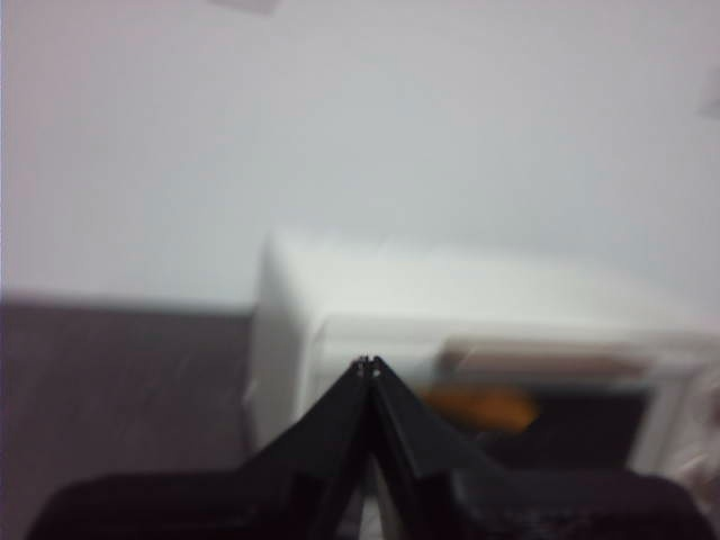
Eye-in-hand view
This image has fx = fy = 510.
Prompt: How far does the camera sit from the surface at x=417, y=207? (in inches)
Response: 30.6 in

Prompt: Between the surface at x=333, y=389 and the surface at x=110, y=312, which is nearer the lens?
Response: the surface at x=333, y=389

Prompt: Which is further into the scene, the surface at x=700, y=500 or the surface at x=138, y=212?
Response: the surface at x=138, y=212

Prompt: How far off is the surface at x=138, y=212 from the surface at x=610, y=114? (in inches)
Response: 27.8 in

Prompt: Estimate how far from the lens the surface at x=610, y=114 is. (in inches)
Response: 30.7 in

